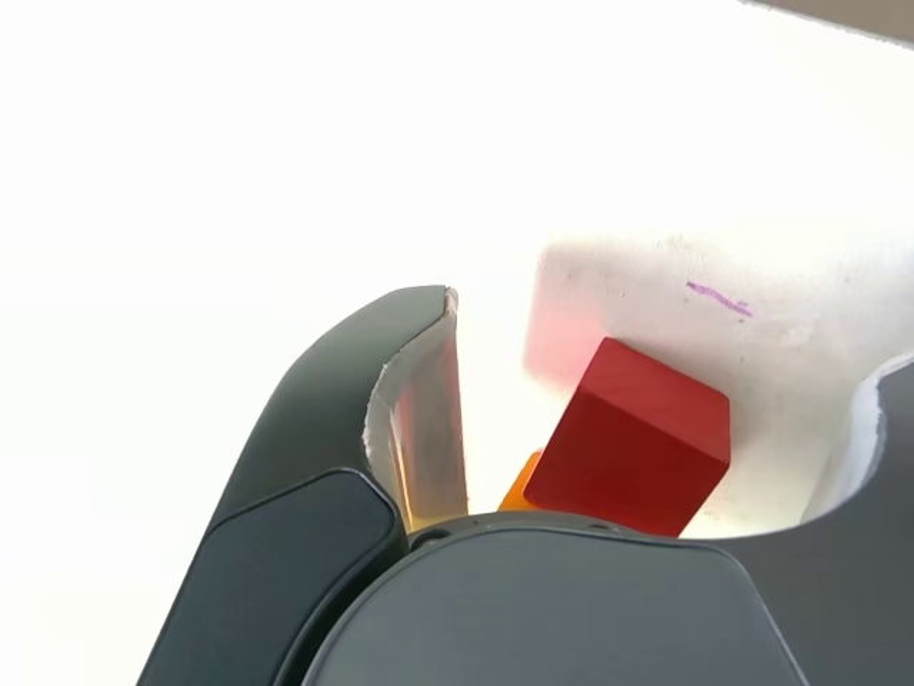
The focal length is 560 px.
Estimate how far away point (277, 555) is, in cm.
6.4
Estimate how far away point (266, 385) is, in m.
0.247
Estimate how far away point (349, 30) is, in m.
0.177
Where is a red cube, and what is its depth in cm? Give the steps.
Pixel: (636, 453)
Opposite edges: (562, 416), (712, 491)
Size in pixels = sqrt((712 - 562)^2 + (491 - 416)^2) = 168 px
Real size: about 3.9 cm
Distance = focal length * real size / size in pixels = 560 * 3.9 / 168 = 13.0 cm
